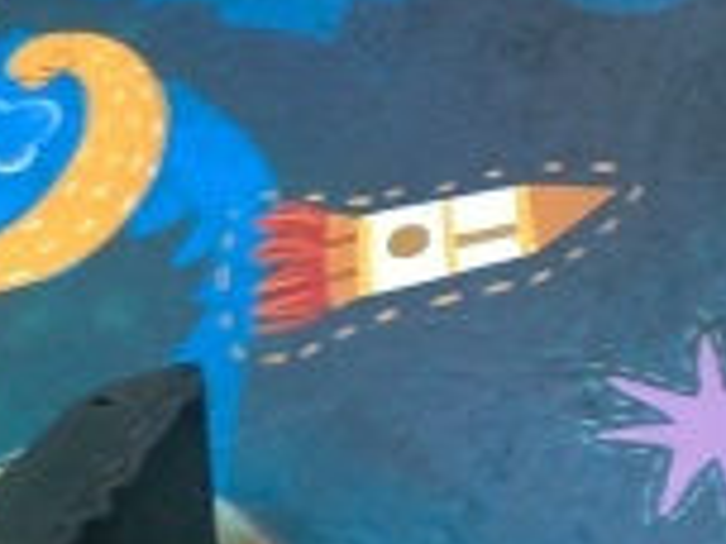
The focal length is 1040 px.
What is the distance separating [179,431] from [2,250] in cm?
6.2

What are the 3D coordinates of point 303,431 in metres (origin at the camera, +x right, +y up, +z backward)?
(-0.005, -0.015, -0.097)

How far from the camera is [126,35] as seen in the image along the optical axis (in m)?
0.154

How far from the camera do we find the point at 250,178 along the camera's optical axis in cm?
12.6

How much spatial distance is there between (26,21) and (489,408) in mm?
100

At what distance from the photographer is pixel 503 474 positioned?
0.297 ft

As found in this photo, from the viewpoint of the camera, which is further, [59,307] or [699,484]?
[59,307]

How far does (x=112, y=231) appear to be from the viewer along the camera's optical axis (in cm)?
13.4

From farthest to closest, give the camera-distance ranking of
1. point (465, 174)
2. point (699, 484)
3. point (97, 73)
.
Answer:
1. point (97, 73)
2. point (465, 174)
3. point (699, 484)

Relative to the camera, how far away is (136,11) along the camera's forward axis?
0.156 metres

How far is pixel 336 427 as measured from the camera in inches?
3.81

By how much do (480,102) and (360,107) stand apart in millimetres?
14

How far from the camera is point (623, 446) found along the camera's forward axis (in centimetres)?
9.0

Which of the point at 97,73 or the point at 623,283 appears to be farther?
the point at 97,73

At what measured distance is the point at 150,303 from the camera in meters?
0.122

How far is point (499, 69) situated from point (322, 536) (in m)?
0.061

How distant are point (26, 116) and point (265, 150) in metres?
0.039

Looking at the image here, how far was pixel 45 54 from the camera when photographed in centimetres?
15.5

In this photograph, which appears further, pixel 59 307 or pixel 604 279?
pixel 59 307

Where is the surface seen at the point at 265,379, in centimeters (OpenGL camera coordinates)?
(-0.9, -1.0, -10.1)

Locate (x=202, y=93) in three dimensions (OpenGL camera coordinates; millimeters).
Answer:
(-21, 23, -144)

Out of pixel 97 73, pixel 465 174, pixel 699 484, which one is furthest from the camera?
pixel 97 73
